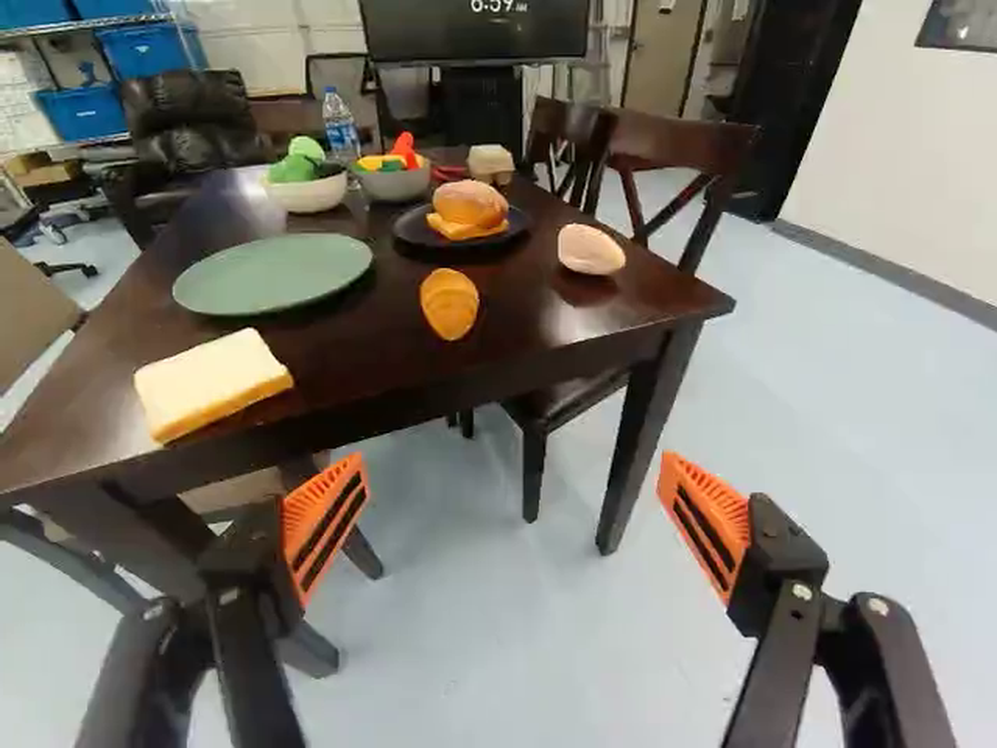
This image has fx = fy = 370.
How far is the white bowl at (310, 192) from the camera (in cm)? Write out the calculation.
Real size ~ 13.5 cm
Edges: (269, 194), (345, 191)
Size in pixels = sqrt((345 - 269)**2 + (194 - 191)**2) = 76 px
Distance from the camera = focal length * real size / size in pixels = 370 * 13.5 / 76 = 65.7 cm
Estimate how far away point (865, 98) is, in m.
2.048
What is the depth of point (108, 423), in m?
0.315
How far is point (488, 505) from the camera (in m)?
1.050
